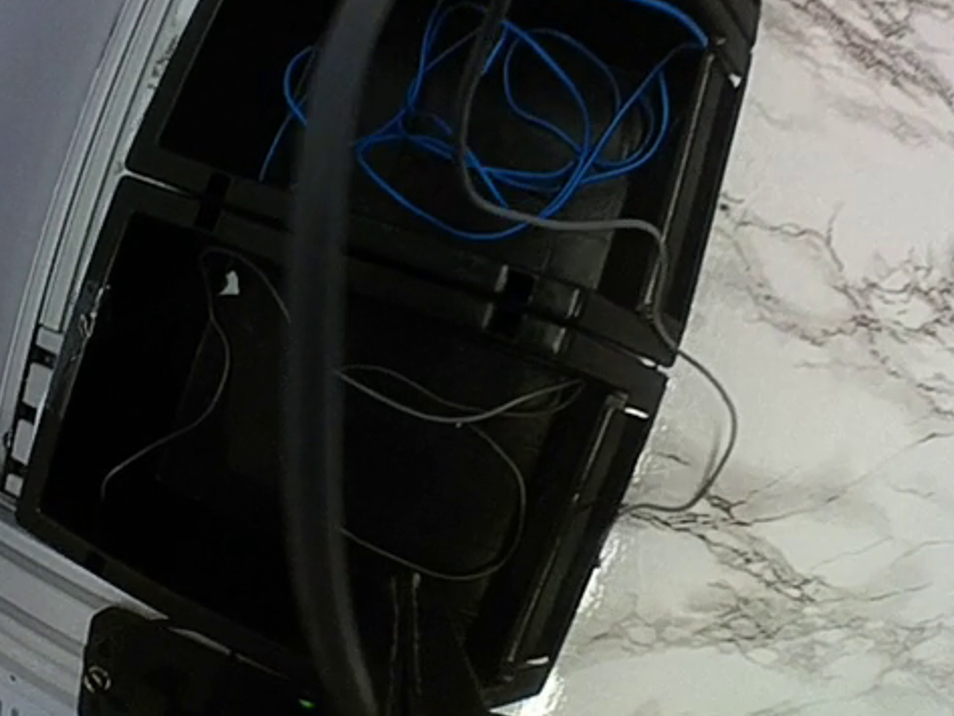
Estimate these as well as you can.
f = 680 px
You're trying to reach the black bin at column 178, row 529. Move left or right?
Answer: left
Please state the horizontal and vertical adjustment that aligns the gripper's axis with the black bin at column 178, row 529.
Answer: left: 8.1 cm, down: 9.3 cm
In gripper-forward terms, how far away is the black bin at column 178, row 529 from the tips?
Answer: 10.0 cm
